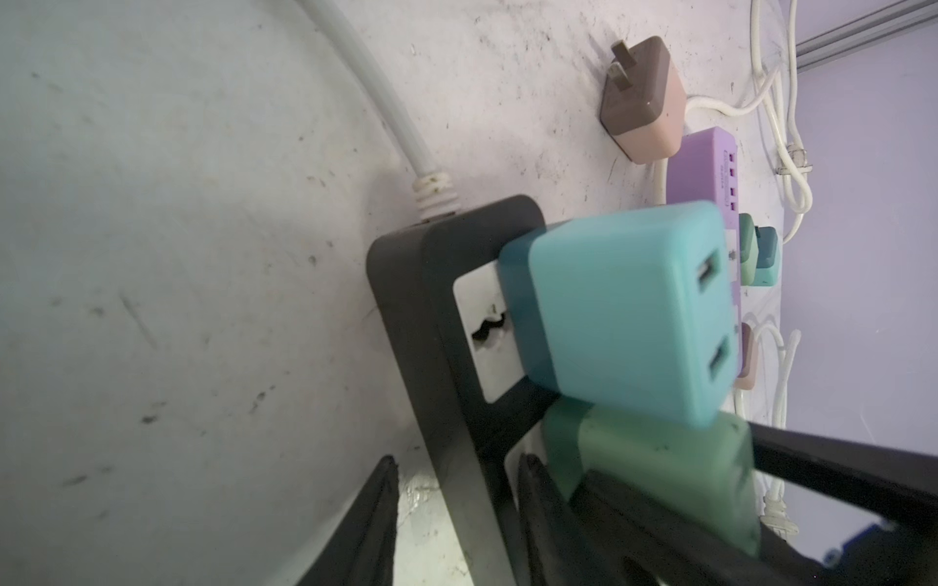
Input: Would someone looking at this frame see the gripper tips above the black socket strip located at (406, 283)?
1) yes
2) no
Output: 2
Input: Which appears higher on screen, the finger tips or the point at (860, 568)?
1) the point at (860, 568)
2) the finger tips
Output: 2
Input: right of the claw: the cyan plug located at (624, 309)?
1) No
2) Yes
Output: 2
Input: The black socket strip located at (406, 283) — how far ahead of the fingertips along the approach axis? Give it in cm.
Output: 1.5 cm
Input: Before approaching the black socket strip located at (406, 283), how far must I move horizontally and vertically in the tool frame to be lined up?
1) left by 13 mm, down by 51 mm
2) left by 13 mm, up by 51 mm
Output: 2
